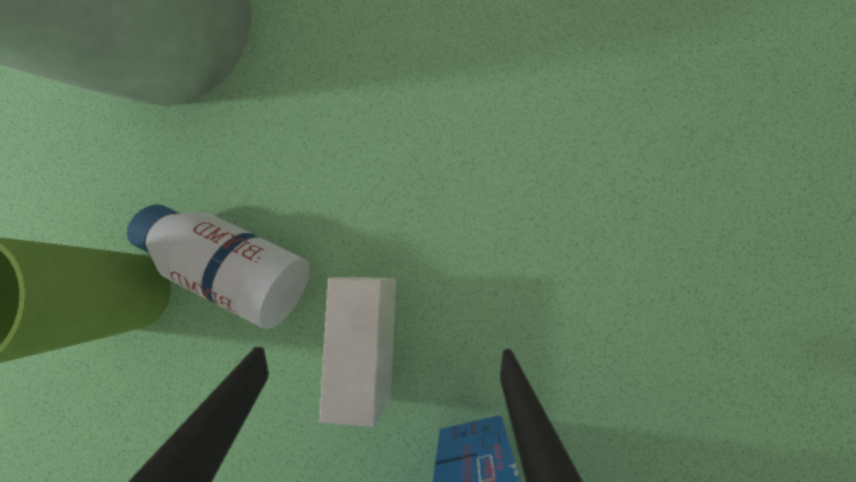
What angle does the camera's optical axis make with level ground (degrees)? roughly 83°
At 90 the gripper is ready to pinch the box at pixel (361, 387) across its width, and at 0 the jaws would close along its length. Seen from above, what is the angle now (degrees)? roughly 89°
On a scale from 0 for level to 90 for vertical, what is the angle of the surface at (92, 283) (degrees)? roughly 87°
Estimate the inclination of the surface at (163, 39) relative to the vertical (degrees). roughly 12°
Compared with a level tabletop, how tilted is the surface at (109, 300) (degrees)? roughly 86°
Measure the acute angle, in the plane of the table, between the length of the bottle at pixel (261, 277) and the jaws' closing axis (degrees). roughly 24°
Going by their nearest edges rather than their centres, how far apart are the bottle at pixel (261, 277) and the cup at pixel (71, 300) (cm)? roughly 1.0cm
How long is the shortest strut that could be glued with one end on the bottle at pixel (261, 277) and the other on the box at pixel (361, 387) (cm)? roughly 2.6cm
